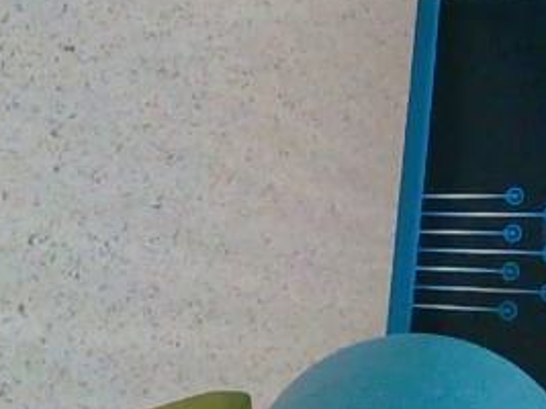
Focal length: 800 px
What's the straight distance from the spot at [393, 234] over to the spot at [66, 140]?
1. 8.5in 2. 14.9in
2.
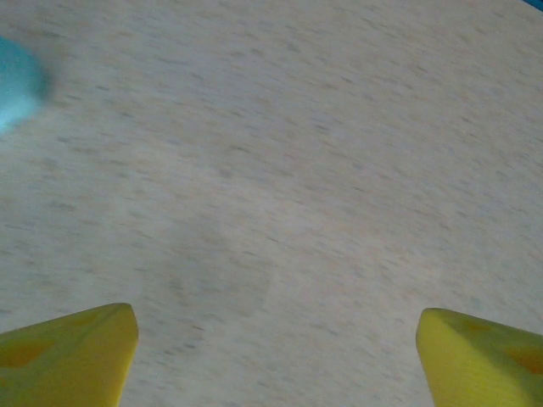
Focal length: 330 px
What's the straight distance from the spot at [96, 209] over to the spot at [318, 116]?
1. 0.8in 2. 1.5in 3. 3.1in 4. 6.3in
4.
